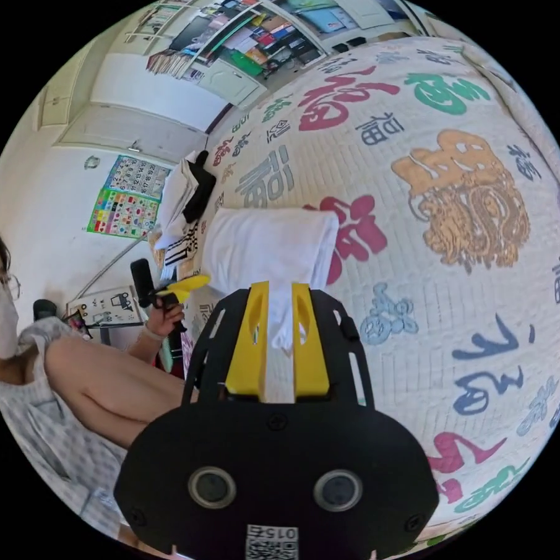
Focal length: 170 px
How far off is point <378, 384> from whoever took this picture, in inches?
6.4
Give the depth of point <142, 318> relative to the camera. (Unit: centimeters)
110.4
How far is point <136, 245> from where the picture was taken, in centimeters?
130.3
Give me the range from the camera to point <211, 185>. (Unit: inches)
19.1
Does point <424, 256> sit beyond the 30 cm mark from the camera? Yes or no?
no
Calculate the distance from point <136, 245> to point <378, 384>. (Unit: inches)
75.7
